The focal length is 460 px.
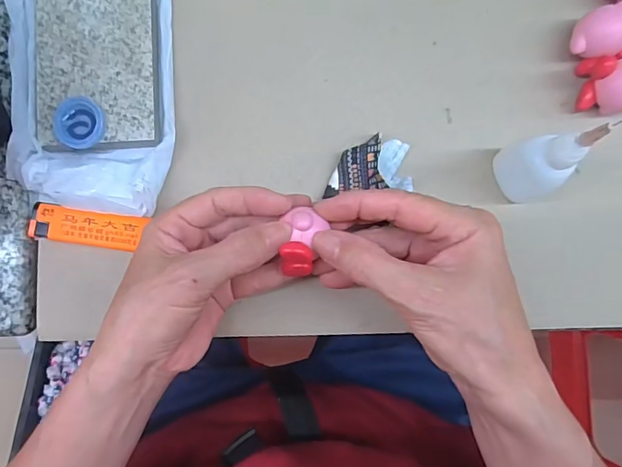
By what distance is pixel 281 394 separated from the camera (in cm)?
34.4

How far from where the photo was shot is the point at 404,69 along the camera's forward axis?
1.011 feet

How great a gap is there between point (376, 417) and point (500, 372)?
202 mm

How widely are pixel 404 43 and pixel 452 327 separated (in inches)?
7.44

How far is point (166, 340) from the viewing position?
0.723 feet

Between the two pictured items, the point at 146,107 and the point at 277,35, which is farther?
the point at 277,35

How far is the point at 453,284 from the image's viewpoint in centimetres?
21.7

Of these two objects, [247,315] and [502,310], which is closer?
[502,310]

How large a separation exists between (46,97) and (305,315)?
0.699ft

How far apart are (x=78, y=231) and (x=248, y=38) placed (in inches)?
6.60

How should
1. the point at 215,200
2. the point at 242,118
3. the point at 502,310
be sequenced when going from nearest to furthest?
the point at 502,310 → the point at 215,200 → the point at 242,118

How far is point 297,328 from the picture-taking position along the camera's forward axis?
29.1 cm

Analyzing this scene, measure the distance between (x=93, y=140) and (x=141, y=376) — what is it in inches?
5.69

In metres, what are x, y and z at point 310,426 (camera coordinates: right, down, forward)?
(-0.002, 0.141, 0.334)

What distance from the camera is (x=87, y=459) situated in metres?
0.232

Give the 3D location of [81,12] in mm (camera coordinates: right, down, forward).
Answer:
(-145, -140, 273)

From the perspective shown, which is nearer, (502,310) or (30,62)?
(502,310)

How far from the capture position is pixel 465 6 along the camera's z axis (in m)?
0.311

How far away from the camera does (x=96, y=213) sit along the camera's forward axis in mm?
272

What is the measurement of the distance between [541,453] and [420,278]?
10.7 cm

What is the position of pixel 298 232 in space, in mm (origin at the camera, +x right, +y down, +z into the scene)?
(-7, -1, 236)

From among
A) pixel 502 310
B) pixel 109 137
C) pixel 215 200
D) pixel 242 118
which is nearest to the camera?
pixel 502 310

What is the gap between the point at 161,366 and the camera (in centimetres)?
23.1
